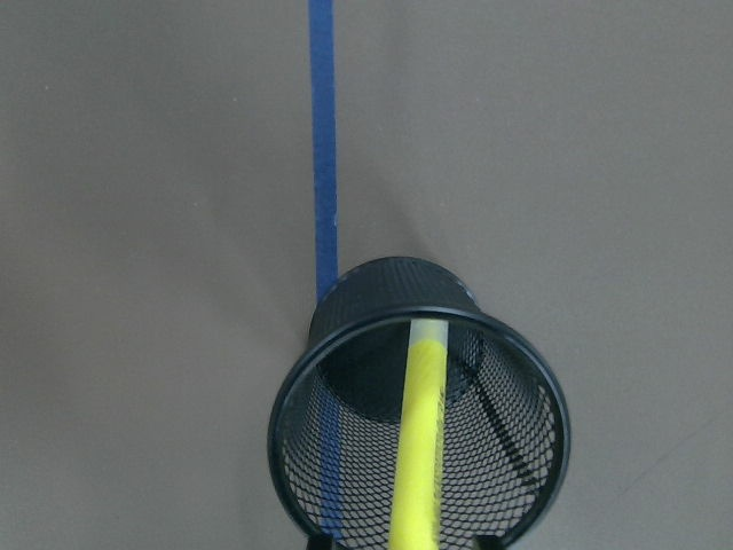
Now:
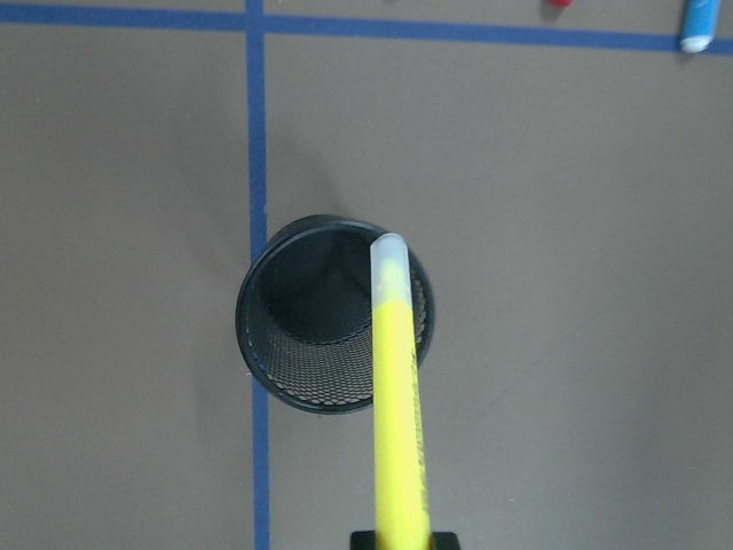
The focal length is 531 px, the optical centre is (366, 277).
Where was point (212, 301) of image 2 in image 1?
[267, 340]
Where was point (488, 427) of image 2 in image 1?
[631, 509]
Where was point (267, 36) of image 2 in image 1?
out of view
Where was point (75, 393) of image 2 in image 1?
[103, 449]
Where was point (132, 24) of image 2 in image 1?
out of view
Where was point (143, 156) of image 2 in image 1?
[178, 153]
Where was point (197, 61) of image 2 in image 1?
[244, 21]
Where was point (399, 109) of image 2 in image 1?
[522, 77]
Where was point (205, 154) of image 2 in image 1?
[257, 148]
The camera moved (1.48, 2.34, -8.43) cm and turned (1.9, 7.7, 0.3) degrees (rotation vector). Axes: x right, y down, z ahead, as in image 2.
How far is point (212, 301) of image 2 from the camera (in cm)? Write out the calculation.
Match in image 1: (267, 340)
Lens distortion: small
Corrected for the turn = (267, 340) rotated by (-1.9, -7.7, -0.3) degrees = (191, 361)
Parallax in y = 361 - 301 = 60 px
Pixels from centre = 361 - 277 = 84 px
Depth = (focal length * move down - pixels from centre * move ahead) / parallax = (531 * 2.34 - 84 * (-8.43)) / 60 = (1242.54 - (-708.12)) / 60 = 1950.66 / 60 = 32.5 cm
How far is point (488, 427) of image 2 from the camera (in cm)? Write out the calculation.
Match in image 1: (631, 509)
Lens distortion: small
Corrected for the turn = (631, 509) rotated by (-1.9, -7.7, -0.3) degrees = (551, 516)
Parallax in y = 516 - 427 = 89 px
Pixels from centre = 516 - 277 = 239 px
Depth = (focal length * move down - pixels from centre * move ahead) / parallax = (531 * 2.34 - 239 * (-8.43)) / 89 = (1242.54 - (-2014.77)) / 89 = 3257.31 / 89 = 36.6 cm
